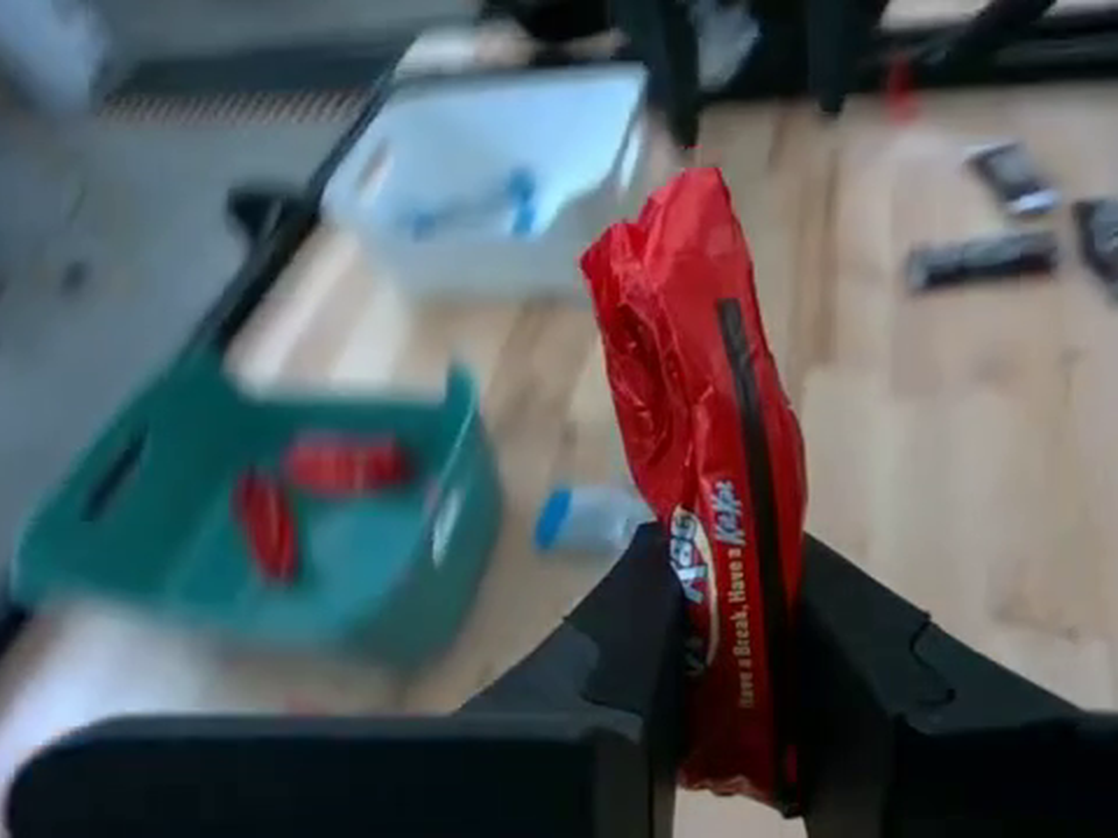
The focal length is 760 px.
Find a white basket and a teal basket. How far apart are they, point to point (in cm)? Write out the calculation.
White basket: pixel (550, 124), depth: about 53.9 cm
Teal basket: pixel (131, 543), depth: about 38.7 cm
Difference in the image plane: about 34.0 cm
Depth difference = 53.9 - 38.7 = 15.2 cm
Straight-line distance = sqrt(difference in the image plane^2 + depth difference^2) = sqrt(34.0^2 + 15.2^2) = 37.2 cm
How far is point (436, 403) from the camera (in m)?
0.386
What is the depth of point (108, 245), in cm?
242.0
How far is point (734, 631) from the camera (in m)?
0.082
